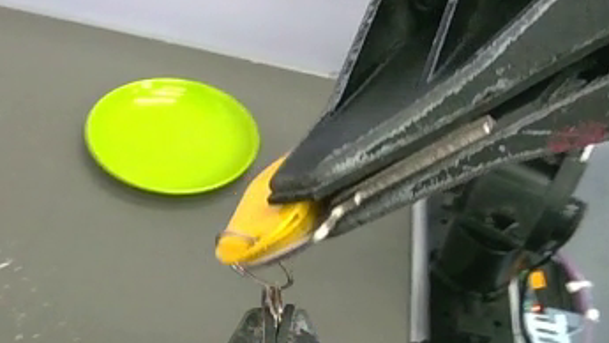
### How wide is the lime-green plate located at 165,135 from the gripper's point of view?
~153 mm

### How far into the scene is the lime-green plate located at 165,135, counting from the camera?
~626 mm

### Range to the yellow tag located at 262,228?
~139 mm

